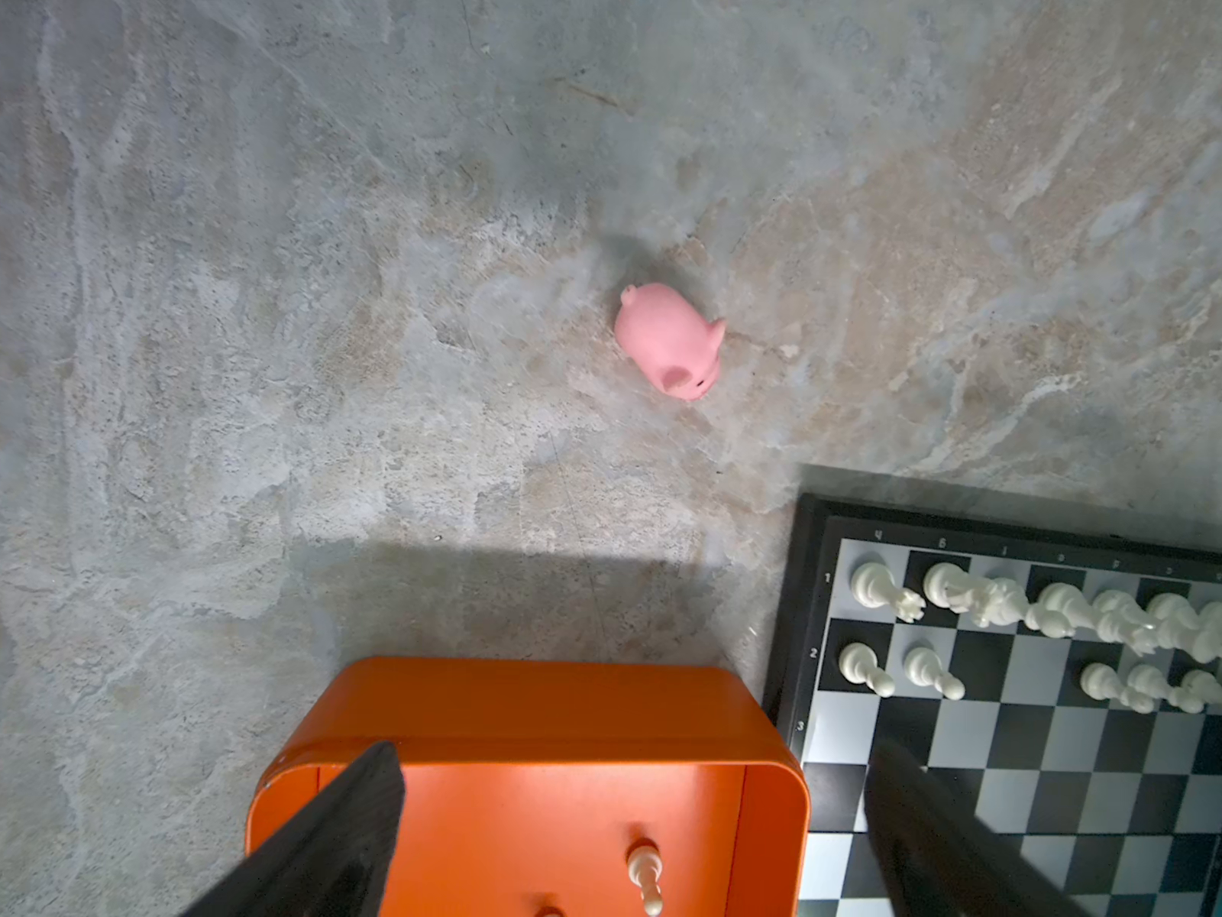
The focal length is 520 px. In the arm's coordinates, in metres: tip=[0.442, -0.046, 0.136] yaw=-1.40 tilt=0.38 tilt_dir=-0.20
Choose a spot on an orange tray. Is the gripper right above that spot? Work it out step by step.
Orange tray: at (563, 762)
Going straight down, the gripper lands at: (582, 565)
Gap right in the picture: about -0.010 m
Gap up in the picture: about -0.043 m
Picture right, in the arm's axes = (cos(yaw), sin(yaw)) = (cos(-1.40), sin(-1.40)) = (0.170, -0.985)
Picture up, in the arm's axes = (-sin(yaw), cos(yaw)) = (0.985, 0.170)
Move = gap right * picture right + gap up * picture up = -0.010 * (0.170, -0.985) + (-0.043) * (0.985, 0.170) = (-0.044, 0.003) m
New position = tip + move = (0.442, -0.046) + (-0.044, 0.003) = (0.398, -0.043) m
Length of the move = sqrt((-0.044)^2 + 0.003^2) = 0.044 m
Lined up (within 0.02 m)? 0.044 >= 0.02, so no
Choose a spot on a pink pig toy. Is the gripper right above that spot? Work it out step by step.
Pink pig toy: at (670, 341)
Going straight down, the gripper lands at: (582, 565)
Gap right in the picture: about 0.031 m
Gap up in the picture: about 0.084 m
Picture right, in the arm's axes = (cos(yaw), sin(yaw)) = (cos(-1.40), sin(-1.40)) = (0.170, -0.985)
Picture up, in the arm's axes = (-sin(yaw), cos(yaw)) = (0.985, 0.170)
Move = gap right * picture right + gap up * picture up = 0.031 * (0.170, -0.985) + 0.084 * (0.985, 0.170) = (0.088, -0.016) m
New position = tip + move = (0.442, -0.046) + (0.088, -0.016) = (0.530, -0.062) m
Length of the move = sqrt(0.088^2 + (-0.016)^2) = 0.089 m
Lined up (within 0.02 m)? 0.089 >= 0.02, so no
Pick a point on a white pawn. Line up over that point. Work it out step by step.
White pawn: at (925, 670)
Going straight down, the gripper lands at: (582, 565)
Gap right in the picture: about 0.147 m
Gap up in the picture: about -0.044 m
Picture right, in the arm's axes = (cos(yaw), sin(yaw)) = (cos(-1.40), sin(-1.40)) = (0.170, -0.985)
Picture up, in the arm's axes = (-sin(yaw), cos(yaw)) = (0.985, 0.170)
Move = gap right * picture right + gap up * picture up = 0.147 * (0.170, -0.985) + (-0.044) * (0.985, 0.170) = (-0.018, -0.152) m
New position = tip + move = (0.442, -0.046) + (-0.018, -0.152) = (0.424, -0.198) m
Length of the move = sqrt((-0.018)^2 + (-0.152)^2) = 0.153 m
Lined up already (within 0.02 m)? 0.153 >= 0.02, so no
